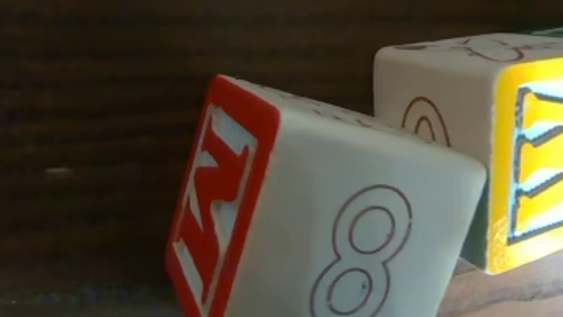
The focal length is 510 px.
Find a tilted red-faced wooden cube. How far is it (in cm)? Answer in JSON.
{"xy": [301, 245], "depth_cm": 5.6}
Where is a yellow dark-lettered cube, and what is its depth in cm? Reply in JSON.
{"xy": [560, 160], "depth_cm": 7.1}
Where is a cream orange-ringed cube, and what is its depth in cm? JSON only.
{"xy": [435, 113], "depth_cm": 7.3}
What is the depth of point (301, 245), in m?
0.06
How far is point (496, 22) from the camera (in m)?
0.10
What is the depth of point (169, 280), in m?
0.08
